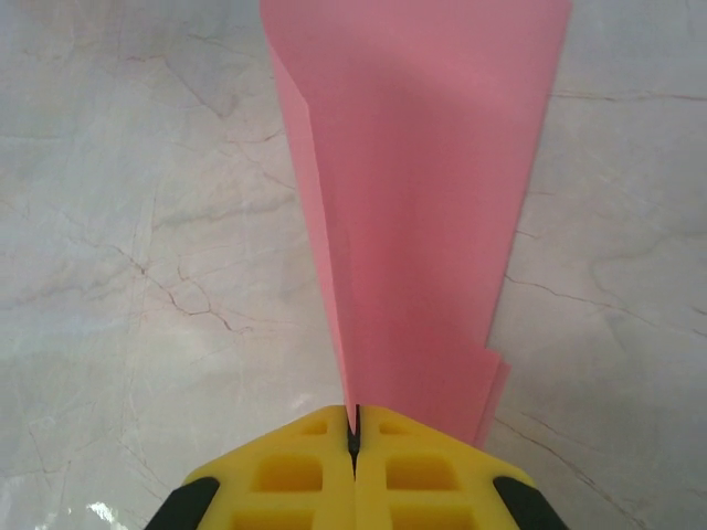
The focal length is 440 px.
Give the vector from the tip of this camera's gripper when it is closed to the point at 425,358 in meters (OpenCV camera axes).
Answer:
(0.018, -0.011, 0.019)

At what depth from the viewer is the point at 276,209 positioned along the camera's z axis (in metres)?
0.146

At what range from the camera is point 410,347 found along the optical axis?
0.374ft

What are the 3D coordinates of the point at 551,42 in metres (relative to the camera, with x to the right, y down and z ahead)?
(0.055, -0.061, 0.116)

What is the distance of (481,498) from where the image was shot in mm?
57

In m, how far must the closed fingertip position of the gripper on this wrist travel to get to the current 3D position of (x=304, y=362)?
0.038

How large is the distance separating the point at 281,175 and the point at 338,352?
6.5 centimetres

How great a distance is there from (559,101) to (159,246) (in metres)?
0.144

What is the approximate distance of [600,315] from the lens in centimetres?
9.7

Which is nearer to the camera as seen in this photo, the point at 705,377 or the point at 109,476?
the point at 705,377

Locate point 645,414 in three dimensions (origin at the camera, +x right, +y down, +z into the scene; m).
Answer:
(0.062, 0.031, 0.089)

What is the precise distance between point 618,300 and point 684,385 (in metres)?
0.020

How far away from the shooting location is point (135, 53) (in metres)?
0.209

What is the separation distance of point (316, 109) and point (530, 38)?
6.7 cm

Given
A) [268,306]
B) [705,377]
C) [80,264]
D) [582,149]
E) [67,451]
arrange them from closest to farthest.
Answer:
1. [705,377]
2. [582,149]
3. [268,306]
4. [67,451]
5. [80,264]

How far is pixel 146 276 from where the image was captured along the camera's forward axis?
0.167 metres

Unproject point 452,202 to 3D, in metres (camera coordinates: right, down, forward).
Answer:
(0.028, -0.017, 0.118)

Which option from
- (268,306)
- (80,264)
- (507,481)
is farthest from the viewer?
(80,264)

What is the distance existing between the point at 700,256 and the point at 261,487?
0.324 ft

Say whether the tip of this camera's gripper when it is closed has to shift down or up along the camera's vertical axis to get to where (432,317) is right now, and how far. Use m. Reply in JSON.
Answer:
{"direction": "up", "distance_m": 0.022}

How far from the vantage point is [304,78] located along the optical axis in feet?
0.498

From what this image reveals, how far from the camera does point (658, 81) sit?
103 millimetres

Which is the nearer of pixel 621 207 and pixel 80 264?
pixel 621 207

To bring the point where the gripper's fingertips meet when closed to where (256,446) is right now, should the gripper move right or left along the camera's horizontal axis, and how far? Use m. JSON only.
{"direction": "left", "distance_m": 0.017}

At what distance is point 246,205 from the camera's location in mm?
152

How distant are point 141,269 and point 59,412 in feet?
0.217

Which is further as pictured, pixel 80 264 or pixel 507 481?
pixel 80 264
